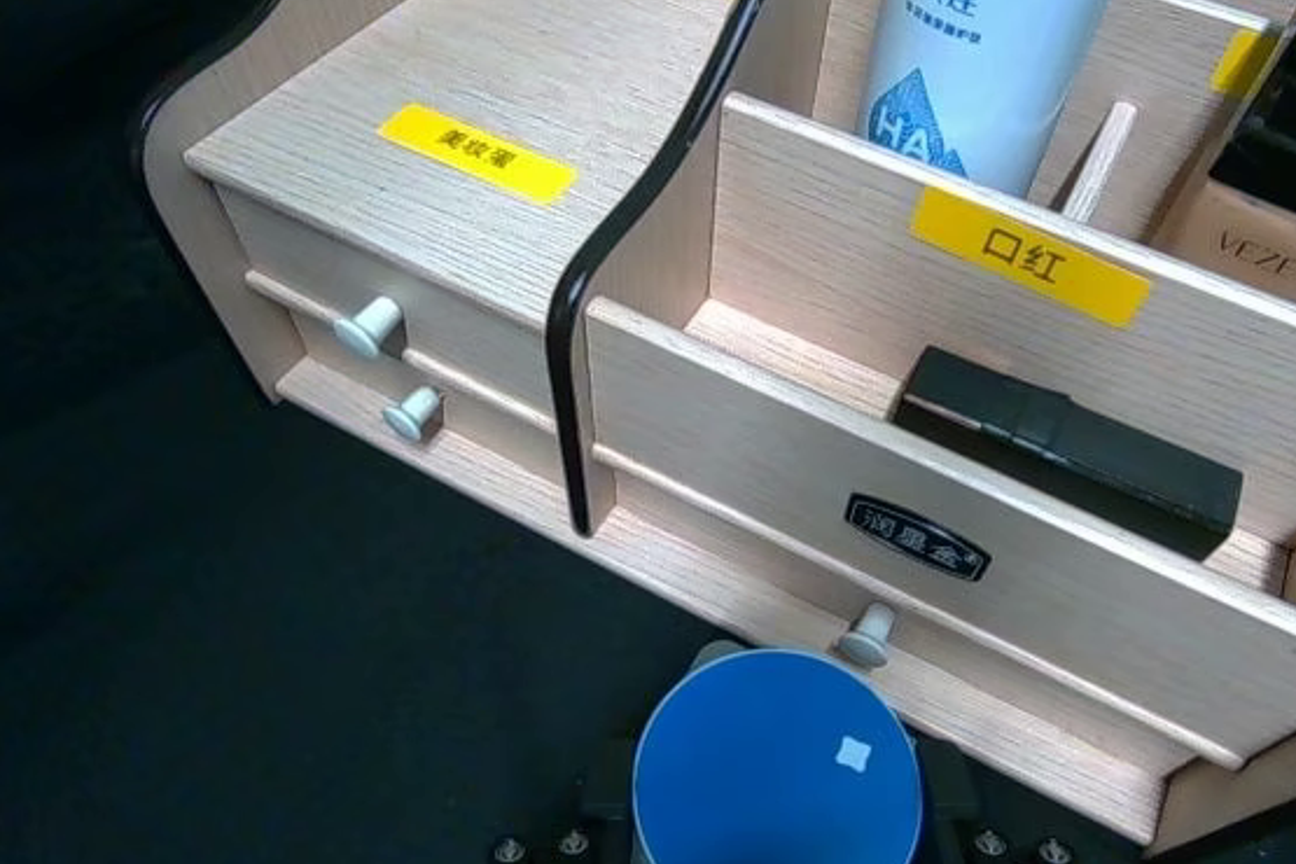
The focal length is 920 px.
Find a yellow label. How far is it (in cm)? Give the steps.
Pixel: (967, 230)
Edge pixels: (915, 206), (1139, 306)
Apparent span = sqrt((1139 - 915)^2 + (306 - 206)^2) = 245 px
True span ≈ 5.0 cm
Depth = focal length * true span / apparent span = 920 * 5.0 / 245 = 18.8 cm
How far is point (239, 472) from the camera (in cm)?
25.9
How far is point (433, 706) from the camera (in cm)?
22.6
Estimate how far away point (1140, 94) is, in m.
0.214
